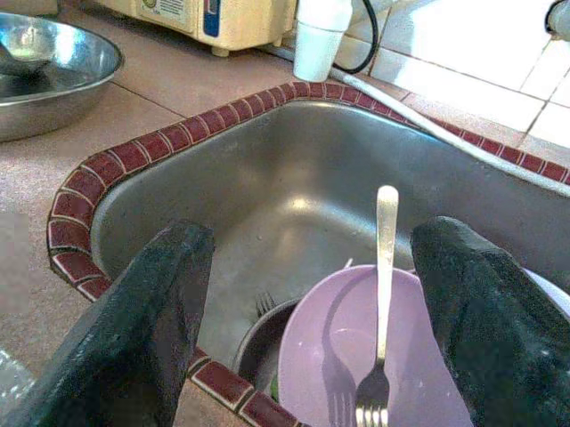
Between the point at (518, 324) and the small purple bowl at (356, 357), the greater distance from the camera belongs to the small purple bowl at (356, 357).
Looking at the point at (43, 45) and the point at (184, 42), the camera sits closer to the point at (43, 45).
Between the fork at (382, 294) and the point at (520, 253), the one that comes first in depth is the fork at (382, 294).
Seen from the camera, the point at (93, 210) lies at a depth of 18.4 cm.
The fork at (382, 294) and the small purple bowl at (356, 357) are 5.3 cm apart.
Along the camera's viewing axis, the point at (460, 383) is 7.5 cm out.
The actual distance between the point at (520, 253) and the point at (349, 344) is close to 21.8 cm.
Looking through the camera, the point at (349, 344) is about 25.8 cm away.
